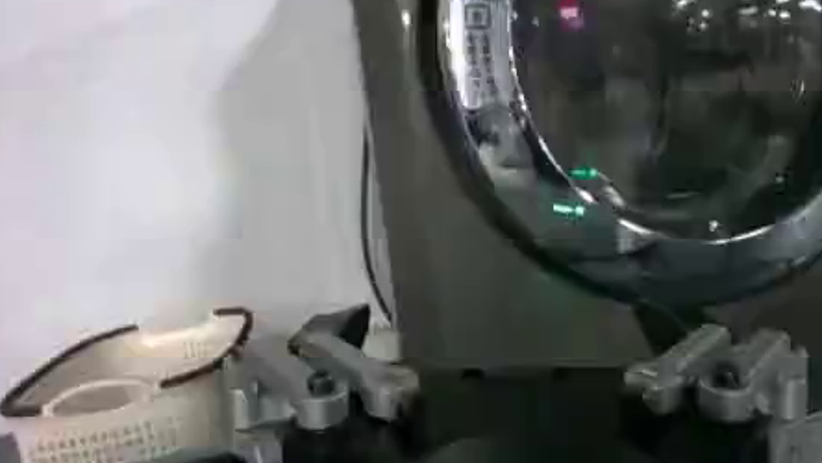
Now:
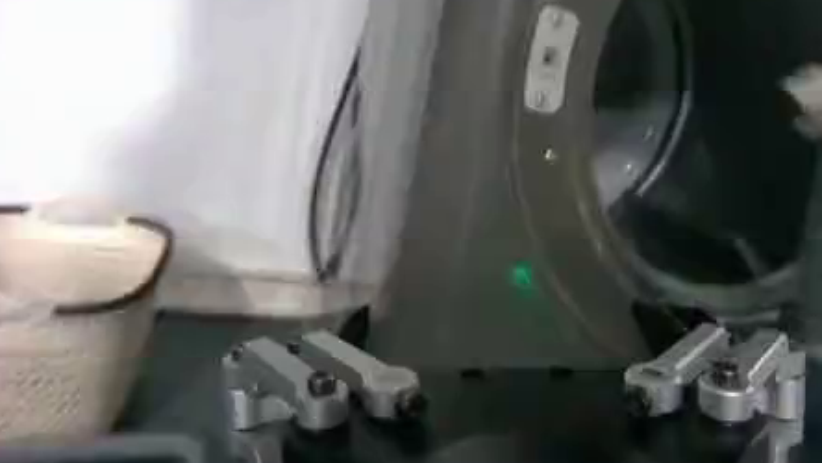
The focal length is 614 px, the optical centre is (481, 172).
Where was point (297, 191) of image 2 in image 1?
[350, 251]
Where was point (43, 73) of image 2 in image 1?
[121, 212]
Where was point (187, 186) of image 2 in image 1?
[258, 272]
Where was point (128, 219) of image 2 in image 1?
[215, 312]
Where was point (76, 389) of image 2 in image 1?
[192, 443]
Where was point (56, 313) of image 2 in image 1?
[160, 384]
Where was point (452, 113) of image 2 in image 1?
[392, 132]
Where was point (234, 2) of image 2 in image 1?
[253, 108]
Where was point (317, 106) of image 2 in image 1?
[346, 173]
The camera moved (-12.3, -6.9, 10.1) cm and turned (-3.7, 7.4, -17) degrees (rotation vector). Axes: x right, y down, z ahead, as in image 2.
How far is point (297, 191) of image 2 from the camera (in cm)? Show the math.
In image 1: (350, 251)
Lens distortion: small
Without the rotation = (350, 251) rotated by (3.7, -7.4, 17) degrees = (254, 159)
Disparity in x = 254 - 297 = -43 px
Pixels from centre = 254 - 481 = -227 px
Depth = (focal length * move right - pixels from centre * move ahead) / disparity = (614 * (-12.3) - (-227) * 10.1) / (-43) = (-7552.2 - (-2292.7)) / (-43) = -5259.5 / (-43) = 122.3 cm
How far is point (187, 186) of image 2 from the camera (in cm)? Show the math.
In image 1: (258, 272)
Lens distortion: small
Without the rotation = (258, 272) rotated by (3.7, -7.4, 17) degrees = (151, 152)
Disparity in x = 151 - 187 = -36 px
Pixels from centre = 151 - 481 = -330 px
Depth = (focal length * move right - pixels from centre * move ahead) / disparity = (614 * (-12.3) - (-330) * 10.1) / (-36) = (-7552.2 - (-3333)) / (-36) = -4219.2 / (-36) = 117.2 cm
